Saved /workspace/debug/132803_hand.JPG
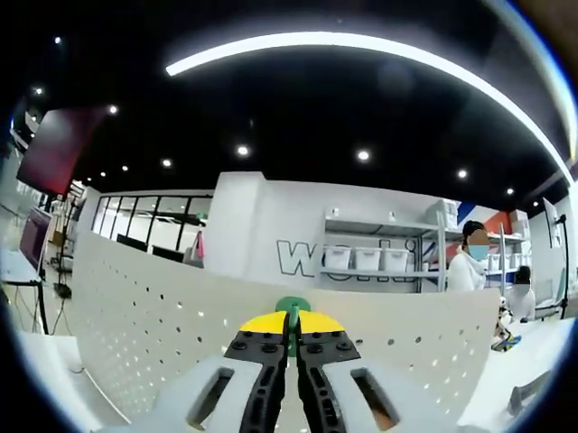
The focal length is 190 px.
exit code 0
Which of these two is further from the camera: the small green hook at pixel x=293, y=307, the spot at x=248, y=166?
The spot at x=248, y=166
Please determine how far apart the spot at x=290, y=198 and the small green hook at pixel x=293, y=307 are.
~2.76 meters
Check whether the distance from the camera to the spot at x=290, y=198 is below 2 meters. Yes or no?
No
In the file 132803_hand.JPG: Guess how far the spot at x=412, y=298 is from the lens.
~0.12 meters
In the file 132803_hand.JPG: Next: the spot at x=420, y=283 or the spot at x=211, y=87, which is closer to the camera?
The spot at x=211, y=87
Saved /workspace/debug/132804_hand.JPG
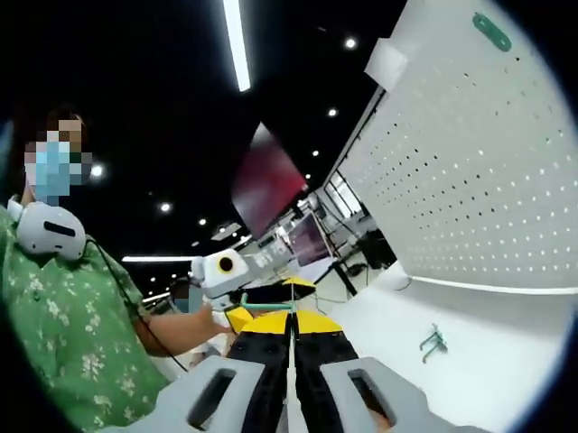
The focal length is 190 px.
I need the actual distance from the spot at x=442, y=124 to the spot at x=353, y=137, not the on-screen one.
~5.05 meters
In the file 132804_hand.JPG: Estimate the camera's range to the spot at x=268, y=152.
~0.76 meters
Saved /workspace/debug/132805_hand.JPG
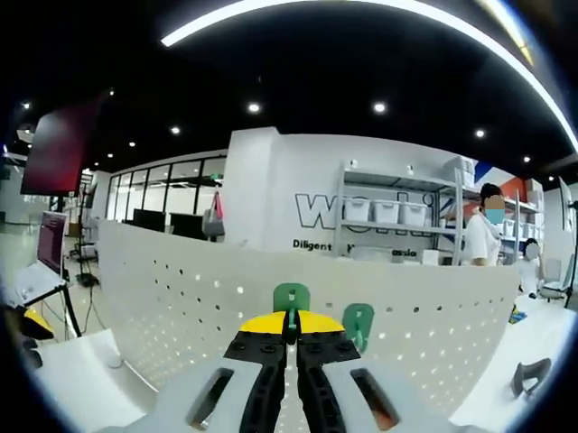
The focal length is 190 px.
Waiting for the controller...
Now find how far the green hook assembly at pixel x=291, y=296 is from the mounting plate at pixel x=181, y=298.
~0.14 meters
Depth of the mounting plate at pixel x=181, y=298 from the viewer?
~0.18 meters
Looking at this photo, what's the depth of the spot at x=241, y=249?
~0.16 meters
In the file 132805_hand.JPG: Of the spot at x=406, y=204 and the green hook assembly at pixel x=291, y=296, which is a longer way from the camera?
The spot at x=406, y=204
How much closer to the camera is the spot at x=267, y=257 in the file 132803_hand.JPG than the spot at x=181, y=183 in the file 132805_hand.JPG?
1.13 meters
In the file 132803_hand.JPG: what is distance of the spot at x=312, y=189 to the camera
~2.85 meters
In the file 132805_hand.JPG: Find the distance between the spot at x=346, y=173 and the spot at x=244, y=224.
~1.46 meters
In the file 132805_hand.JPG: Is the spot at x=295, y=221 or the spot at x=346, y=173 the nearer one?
The spot at x=346, y=173
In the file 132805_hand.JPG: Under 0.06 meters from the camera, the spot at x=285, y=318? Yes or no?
No
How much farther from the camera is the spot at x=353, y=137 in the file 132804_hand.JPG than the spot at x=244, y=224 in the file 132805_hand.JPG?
1.98 meters
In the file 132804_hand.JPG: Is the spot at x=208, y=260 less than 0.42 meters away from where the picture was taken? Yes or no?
Yes
